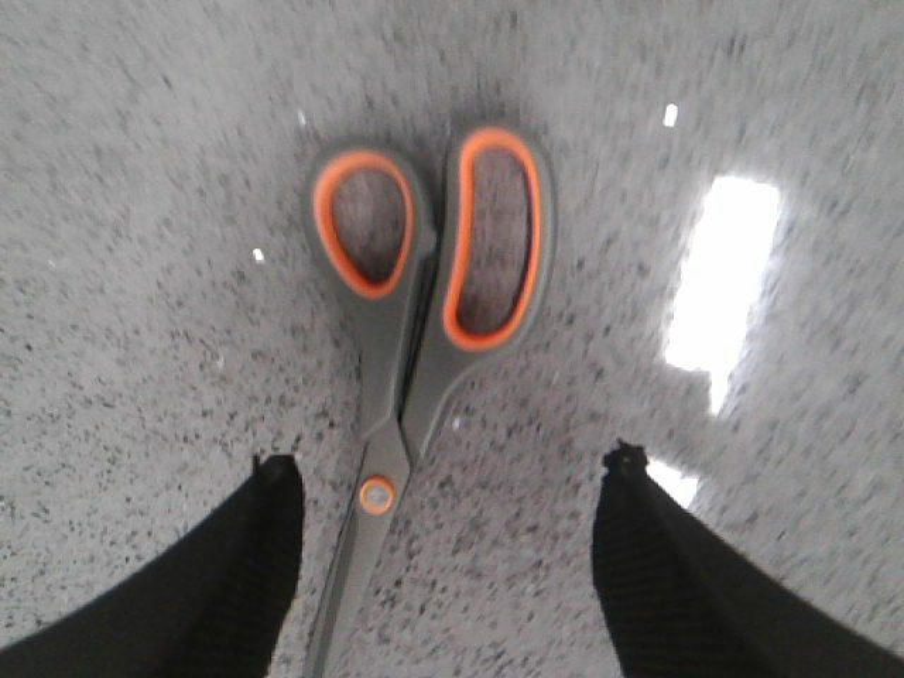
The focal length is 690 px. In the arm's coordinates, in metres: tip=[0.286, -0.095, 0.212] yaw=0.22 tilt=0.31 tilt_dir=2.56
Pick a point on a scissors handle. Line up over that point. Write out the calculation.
Scissors handle: pixel (454, 349)
Spot straight below the gripper: (516, 374)
Gap right in the picture ≈ -0.018 m
Gap up in the picture ≈ 0.009 m
Picture right, in the arm's axes = (cos(yaw), sin(yaw)) = (cos(0.22), sin(0.22)) = (0.976, 0.218)
Picture up, in the arm's axes = (-sin(yaw), cos(yaw)) = (-0.218, 0.976)
Move = gap right * picture right + gap up * picture up = -0.018 * (0.976, 0.218) + 0.009 * (-0.218, 0.976) = (-0.020, 0.005) m
New position = tip + move = (0.286, -0.095) + (-0.020, 0.005) = (0.266, -0.090) m
Length of the move = sqrt((-0.020)^2 + 0.005^2) = 0.021 m
Already lined up (within 0.02 m)? 0.021 >= 0.02, so no
